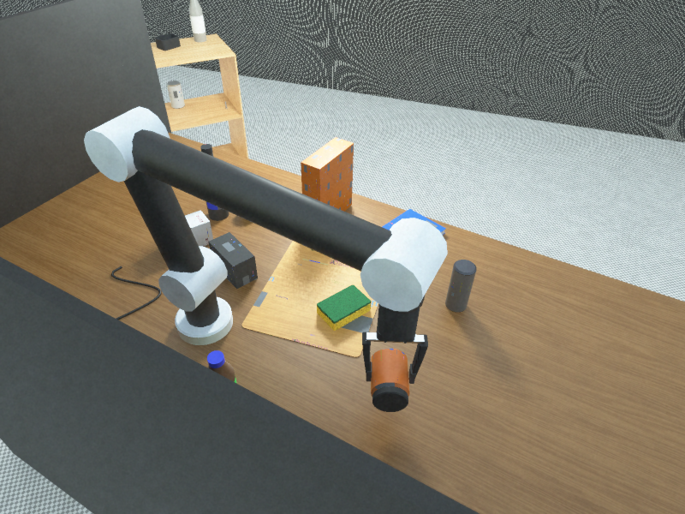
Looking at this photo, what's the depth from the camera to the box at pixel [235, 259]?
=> I'd estimate 1229 mm.
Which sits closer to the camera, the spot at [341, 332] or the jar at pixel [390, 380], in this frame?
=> That's the jar at pixel [390, 380].
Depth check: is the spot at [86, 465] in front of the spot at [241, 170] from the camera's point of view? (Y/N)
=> N.
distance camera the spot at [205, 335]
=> Close to 1107 mm.
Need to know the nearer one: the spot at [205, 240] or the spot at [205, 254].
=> Going with the spot at [205, 254].
